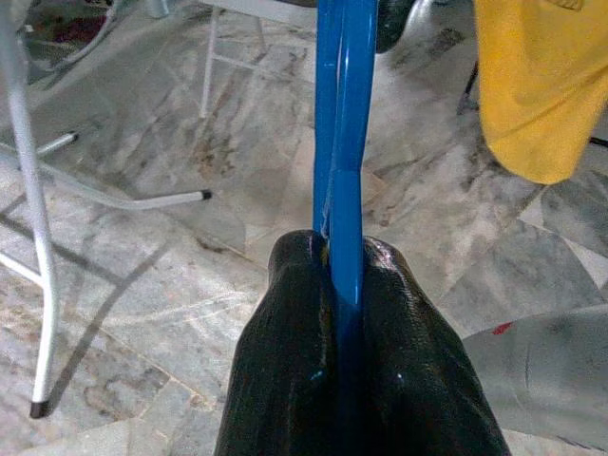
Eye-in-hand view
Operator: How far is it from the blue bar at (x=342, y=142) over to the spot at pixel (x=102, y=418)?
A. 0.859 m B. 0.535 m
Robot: A
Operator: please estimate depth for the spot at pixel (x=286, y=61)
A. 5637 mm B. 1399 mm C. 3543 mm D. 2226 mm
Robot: B
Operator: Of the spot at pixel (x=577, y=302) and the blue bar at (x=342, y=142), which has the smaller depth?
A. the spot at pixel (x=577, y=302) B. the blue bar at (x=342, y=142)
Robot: B
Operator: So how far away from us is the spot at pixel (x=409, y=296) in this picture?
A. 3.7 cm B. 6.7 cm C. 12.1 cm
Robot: B
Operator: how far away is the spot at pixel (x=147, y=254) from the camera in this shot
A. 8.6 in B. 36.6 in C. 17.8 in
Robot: B
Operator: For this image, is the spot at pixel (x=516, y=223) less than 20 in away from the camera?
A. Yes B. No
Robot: B
